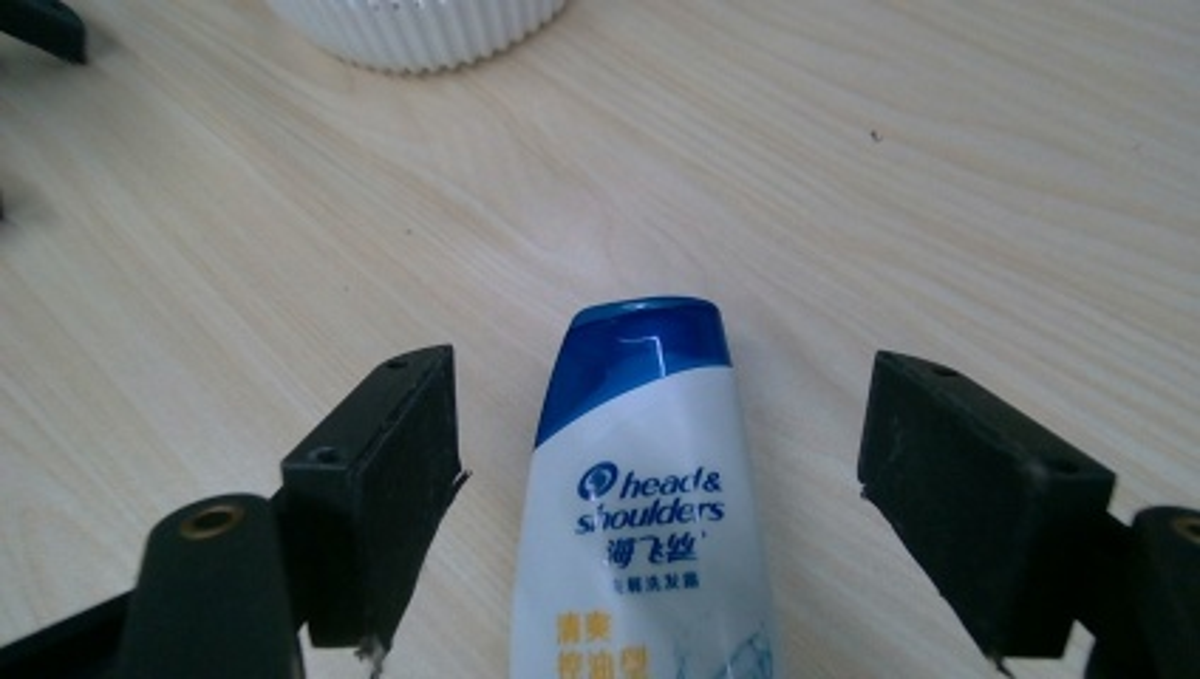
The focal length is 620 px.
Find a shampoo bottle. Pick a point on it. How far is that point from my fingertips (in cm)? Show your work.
Where the fingertips would meet: pixel (647, 375), depth ~ 11.2 cm
Shampoo bottle: pixel (643, 496), depth ~ 13.8 cm
Ahead = object depth - fingertip depth = 13.8 - 11.2 = 2.6 cm
Right of the fingertips ~ 0.1 cm
Down from the fingertips ~ 2.9 cm
Total distance = sqrt(ahead**2 + right**2 + down**2) = sqrt(2.6**2 + 0.1**2 + 2.9**2) = 3.9 cm
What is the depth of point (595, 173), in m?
0.22
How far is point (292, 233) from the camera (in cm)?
21.8
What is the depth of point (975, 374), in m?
0.18
